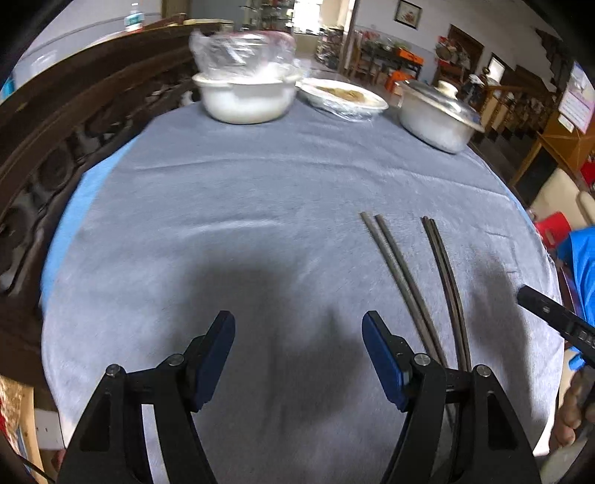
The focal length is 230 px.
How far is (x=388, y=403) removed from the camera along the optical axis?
125mm

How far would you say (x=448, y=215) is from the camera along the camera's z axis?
0.796 feet

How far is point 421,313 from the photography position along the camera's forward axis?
0.166m

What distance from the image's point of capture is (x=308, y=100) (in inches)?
15.32

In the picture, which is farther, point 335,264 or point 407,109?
point 407,109

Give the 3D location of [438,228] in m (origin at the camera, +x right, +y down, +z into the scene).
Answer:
(0.163, -0.032, 0.225)

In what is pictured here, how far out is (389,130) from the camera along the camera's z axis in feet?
1.192

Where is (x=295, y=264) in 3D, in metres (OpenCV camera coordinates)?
(-0.001, 0.007, 0.178)

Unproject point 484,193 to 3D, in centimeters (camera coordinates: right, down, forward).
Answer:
(34.9, -11.6, 30.6)

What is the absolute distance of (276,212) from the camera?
0.206 m

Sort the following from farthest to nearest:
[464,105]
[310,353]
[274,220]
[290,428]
[464,105] → [274,220] → [310,353] → [290,428]

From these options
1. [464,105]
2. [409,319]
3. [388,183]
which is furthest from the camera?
[464,105]

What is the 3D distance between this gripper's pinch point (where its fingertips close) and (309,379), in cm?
4.5

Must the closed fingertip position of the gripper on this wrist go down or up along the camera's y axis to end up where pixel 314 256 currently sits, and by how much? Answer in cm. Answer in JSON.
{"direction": "up", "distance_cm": 3.4}

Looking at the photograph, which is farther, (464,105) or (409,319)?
(464,105)

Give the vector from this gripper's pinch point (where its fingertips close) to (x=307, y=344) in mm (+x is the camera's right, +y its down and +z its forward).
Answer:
(7, 25, 15)

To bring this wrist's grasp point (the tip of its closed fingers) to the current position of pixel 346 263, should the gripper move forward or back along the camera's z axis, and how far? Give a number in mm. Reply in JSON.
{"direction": "forward", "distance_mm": 53}

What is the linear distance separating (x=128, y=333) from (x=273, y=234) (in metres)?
0.144

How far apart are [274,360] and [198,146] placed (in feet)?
0.884

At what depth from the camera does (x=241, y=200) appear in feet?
0.687

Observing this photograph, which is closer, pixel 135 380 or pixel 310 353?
pixel 135 380

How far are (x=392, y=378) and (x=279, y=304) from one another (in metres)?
0.100

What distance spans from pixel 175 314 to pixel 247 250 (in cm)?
7.6

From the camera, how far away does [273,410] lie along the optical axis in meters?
0.118

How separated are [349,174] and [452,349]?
21.6cm

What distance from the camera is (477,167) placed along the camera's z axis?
372 millimetres

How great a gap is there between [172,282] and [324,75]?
4.168 m
